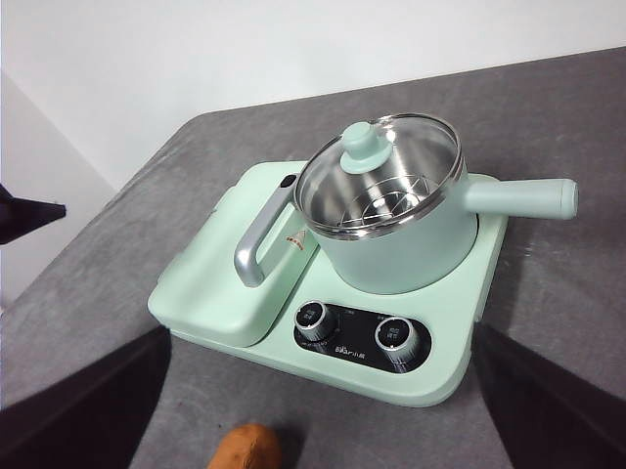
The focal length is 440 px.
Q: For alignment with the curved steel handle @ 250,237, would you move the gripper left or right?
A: left
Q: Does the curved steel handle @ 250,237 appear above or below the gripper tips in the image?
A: above
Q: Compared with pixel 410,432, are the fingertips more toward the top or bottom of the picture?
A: top
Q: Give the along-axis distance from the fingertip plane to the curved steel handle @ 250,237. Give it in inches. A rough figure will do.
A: 12
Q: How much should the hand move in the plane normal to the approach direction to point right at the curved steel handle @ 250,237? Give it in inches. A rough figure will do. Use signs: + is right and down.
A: (-3, 4)
